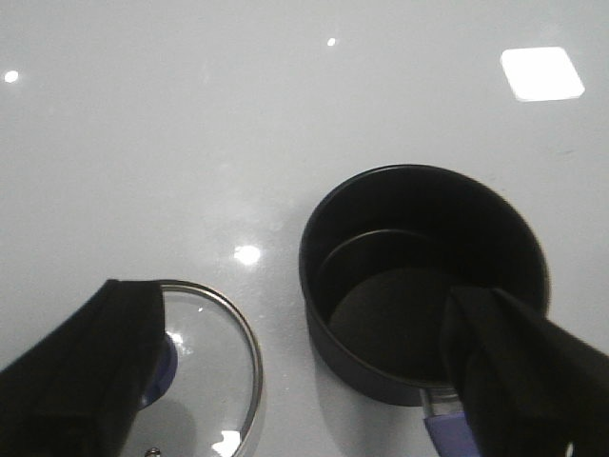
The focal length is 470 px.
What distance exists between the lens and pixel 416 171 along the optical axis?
36.6cm

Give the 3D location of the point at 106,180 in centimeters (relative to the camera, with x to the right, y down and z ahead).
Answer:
(-19.9, -2.7, 46.8)

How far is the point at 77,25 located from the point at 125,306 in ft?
2.040

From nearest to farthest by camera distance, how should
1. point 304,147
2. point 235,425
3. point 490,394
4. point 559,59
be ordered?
point 490,394 → point 235,425 → point 304,147 → point 559,59

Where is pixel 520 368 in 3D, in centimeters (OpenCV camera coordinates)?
(3.8, 2.8, 8.2)

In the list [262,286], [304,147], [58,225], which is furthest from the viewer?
[304,147]

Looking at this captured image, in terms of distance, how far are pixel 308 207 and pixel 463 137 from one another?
0.619ft

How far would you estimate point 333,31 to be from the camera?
1.959 feet

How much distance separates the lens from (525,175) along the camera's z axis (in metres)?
0.472

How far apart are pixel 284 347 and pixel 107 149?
0.283m

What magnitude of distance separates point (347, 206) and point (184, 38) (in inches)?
13.80

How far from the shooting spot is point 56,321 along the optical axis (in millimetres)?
389

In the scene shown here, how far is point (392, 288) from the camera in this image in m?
0.404

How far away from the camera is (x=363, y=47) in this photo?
0.581 m

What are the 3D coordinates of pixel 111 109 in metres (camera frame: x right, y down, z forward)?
(-0.216, -0.109, 0.524)

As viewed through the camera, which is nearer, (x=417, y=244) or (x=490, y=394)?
(x=490, y=394)

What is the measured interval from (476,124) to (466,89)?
0.179 feet

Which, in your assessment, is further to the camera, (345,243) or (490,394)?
(345,243)

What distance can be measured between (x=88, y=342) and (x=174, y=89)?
496mm

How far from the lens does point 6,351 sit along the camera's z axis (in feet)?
1.230

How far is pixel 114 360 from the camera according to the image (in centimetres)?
8.1

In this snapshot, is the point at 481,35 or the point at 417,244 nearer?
the point at 417,244

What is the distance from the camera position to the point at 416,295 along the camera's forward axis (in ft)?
1.311
